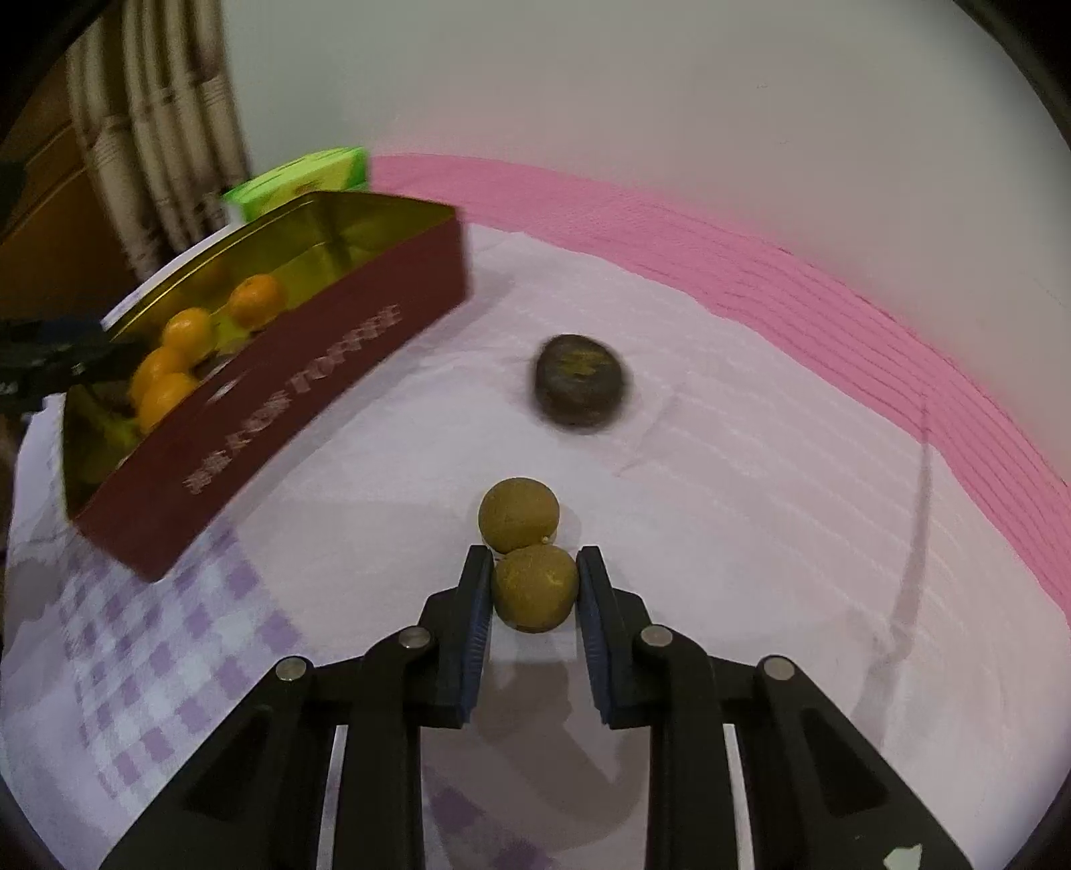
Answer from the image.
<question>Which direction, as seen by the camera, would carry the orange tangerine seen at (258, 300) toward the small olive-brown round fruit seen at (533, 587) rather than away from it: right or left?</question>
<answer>right</answer>
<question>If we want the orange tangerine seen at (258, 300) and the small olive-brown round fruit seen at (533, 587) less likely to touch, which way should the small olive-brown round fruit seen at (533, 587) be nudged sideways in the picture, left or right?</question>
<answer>right</answer>
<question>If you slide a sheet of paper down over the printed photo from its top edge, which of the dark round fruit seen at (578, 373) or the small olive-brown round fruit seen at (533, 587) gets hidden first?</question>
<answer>the dark round fruit</answer>
